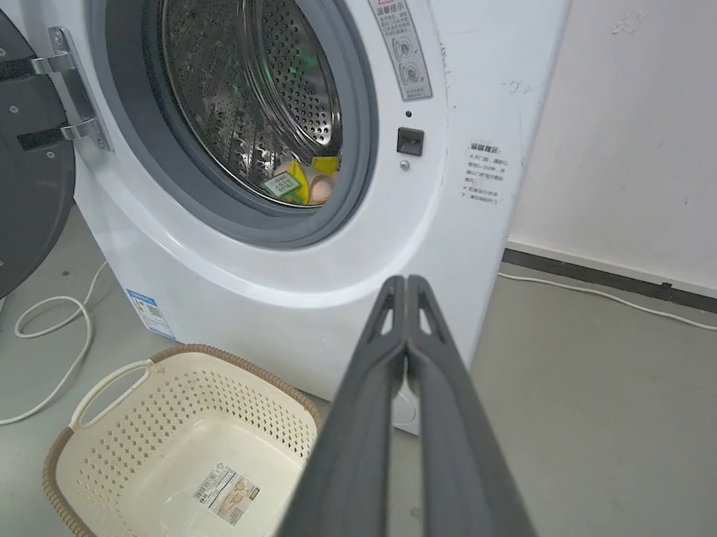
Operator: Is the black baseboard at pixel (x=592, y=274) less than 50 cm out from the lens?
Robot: no
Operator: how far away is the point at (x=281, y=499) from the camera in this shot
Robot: I'd say 53.2 cm.
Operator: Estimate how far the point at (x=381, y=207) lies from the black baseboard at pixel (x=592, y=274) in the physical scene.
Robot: Just about 71.4 cm.
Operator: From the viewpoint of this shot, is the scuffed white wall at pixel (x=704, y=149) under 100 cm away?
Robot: yes
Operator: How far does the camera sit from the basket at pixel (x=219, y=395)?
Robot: Maybe 61.5 cm.
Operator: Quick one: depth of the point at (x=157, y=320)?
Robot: Somewhere near 71.0 cm.
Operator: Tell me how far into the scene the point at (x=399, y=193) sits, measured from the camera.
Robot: It's roughly 34.3 cm from the lens.
